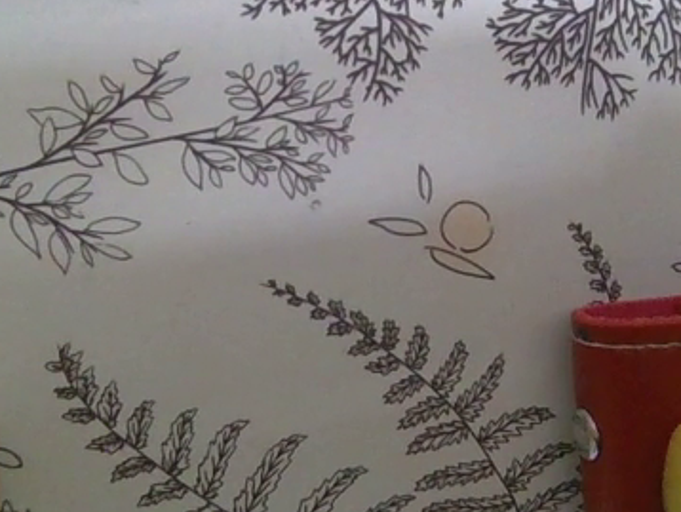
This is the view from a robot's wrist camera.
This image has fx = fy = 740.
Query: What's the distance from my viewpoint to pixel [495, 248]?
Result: Approximately 10.4 centimetres.
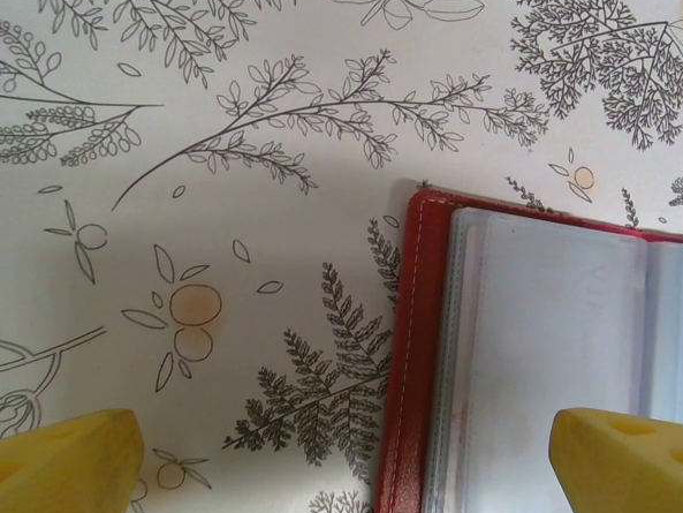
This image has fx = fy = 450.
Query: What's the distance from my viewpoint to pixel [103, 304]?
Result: Approximately 11.3 centimetres.
